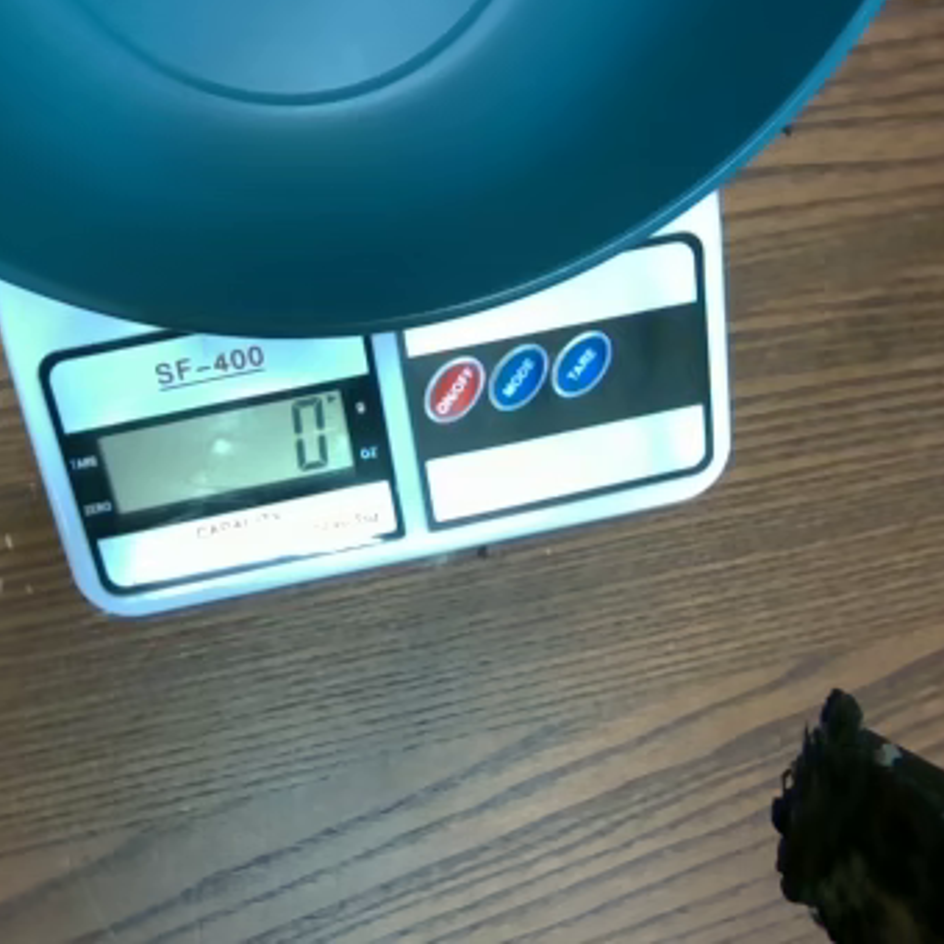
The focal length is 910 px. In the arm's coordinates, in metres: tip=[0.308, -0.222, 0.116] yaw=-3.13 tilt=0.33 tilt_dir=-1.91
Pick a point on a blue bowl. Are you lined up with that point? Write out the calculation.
Blue bowl: at (242, 112)
Going straight down, the gripper lands at: (322, 525)
Error right in the picture ≈ -0.016 m
Error up in the picture ≈ 0.085 m
Picture right, in the arm's axes = (cos(yaw), sin(yaw)) = (cos(-3.13), sin(-3.13)) = (-1.000, -0.012)
Picture up, in the arm's axes = (-sin(yaw), cos(yaw)) = (0.012, -1.000)
Move = error right × picture right + error up × picture up = -0.016 × (-1.000, -0.012) + 0.085 × (0.012, -1.000) = (0.017, -0.085) m
Goal = tip + move = (0.308, -0.222) + (0.017, -0.085) = (0.325, -0.307) m
Distance to move = √(0.017² + (-0.085)²) = 0.087 m
Lined up (within 0.02 m)? 0.087 ≥ 0.02, so no
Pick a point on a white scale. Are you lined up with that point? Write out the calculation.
White scale: at (381, 420)
Going straight down, the gripper lands at: (322, 525)
Error right in the picture ≈ 0.012 m
Error up in the picture ≈ 0.024 m
Picture right, in the arm's axes = (cos(yaw), sin(yaw)) = (cos(-3.13), sin(-3.13)) = (-1.000, -0.012)
Picture up, in the arm's axes = (-sin(yaw), cos(yaw)) = (0.012, -1.000)
Move = error right × picture right + error up × picture up = 0.012 × (-1.000, -0.012) + 0.024 × (0.012, -1.000) = (-0.012, -0.024) m
Goal = tip + move = (0.308, -0.222) + (-0.012, -0.024) = (0.296, -0.246) m
Distance to move = √((-0.012)² + (-0.024)²) = 0.027 m
Lined up (within 0.02 m)? 0.027 ≥ 0.02, so no
